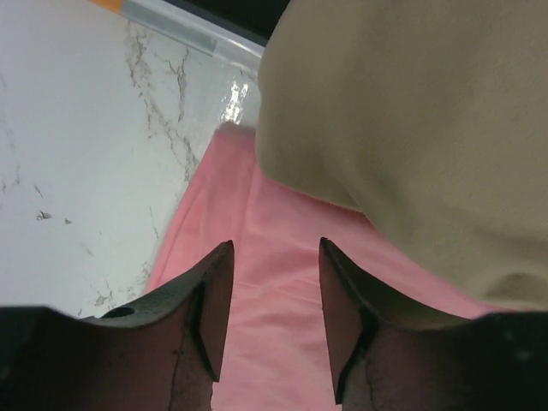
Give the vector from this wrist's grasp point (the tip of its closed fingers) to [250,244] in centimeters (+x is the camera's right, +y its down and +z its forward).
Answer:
(-1.5, 0.4, 5.1)

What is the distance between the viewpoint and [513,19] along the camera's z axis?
0.299 feet

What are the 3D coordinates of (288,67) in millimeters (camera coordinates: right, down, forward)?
(3, -45, 109)

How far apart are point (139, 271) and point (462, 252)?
18.5 centimetres

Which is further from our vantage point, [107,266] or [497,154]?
[107,266]

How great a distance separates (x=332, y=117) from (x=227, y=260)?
0.065 m

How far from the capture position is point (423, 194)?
11.1cm

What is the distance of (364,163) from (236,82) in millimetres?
86

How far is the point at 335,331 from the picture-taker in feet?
0.367

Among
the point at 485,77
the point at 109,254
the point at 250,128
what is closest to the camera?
the point at 485,77

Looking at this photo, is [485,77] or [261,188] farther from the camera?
[261,188]

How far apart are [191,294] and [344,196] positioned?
63mm

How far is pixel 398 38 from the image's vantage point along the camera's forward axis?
0.097 metres

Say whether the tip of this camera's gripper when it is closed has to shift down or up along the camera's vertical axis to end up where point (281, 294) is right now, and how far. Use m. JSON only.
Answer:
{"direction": "down", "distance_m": 0.038}

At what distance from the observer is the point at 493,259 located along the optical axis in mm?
117

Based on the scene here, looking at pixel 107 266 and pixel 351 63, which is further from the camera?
pixel 107 266

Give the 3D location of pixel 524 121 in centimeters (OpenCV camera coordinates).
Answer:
(7.3, -2.6, 9.9)

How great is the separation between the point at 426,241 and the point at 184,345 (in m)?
0.088

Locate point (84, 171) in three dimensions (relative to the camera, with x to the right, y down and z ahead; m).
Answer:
(-0.111, -0.020, 0.190)

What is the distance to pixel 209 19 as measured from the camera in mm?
120

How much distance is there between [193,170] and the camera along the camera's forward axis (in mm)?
185

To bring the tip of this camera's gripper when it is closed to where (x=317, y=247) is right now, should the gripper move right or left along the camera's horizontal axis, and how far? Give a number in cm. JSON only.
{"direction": "right", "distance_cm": 2.4}

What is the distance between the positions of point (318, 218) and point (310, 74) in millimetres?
95

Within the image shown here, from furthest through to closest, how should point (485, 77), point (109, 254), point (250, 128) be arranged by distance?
point (109, 254)
point (250, 128)
point (485, 77)

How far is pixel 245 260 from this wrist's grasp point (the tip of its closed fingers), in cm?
6.0

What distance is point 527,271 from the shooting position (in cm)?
11.7

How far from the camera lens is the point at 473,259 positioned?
0.118 m
